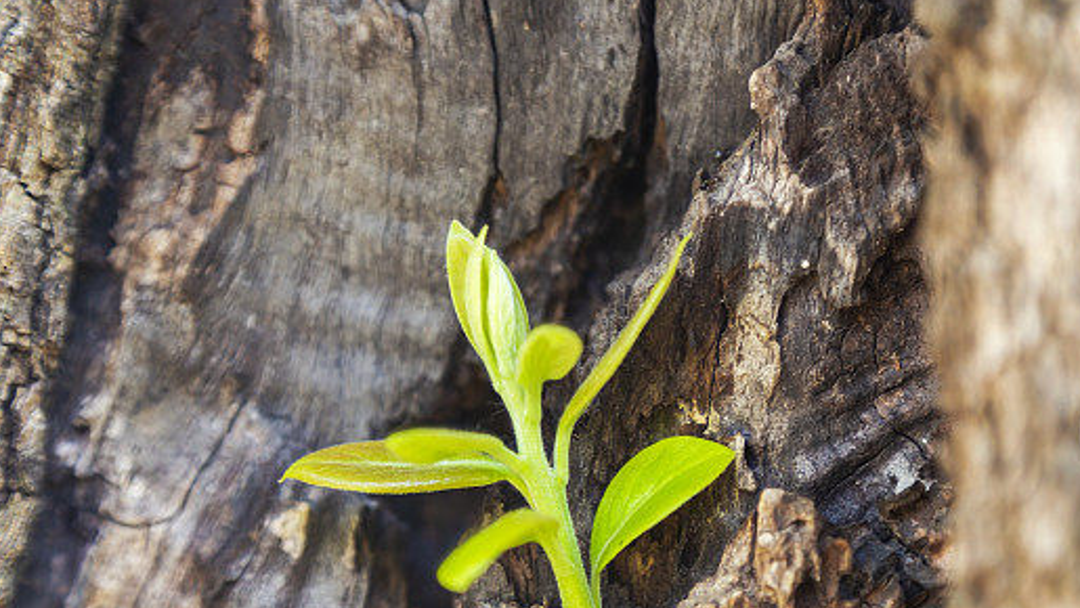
**Question:** What is the longest dimension of the green leaf at (613, 359)? Report lengths in centimetres.
**Answer:** 4 cm

**Question:** the depth at the thin green stem at (560, 546)? Report lengths in centimetres.
**Answer:** 23 cm

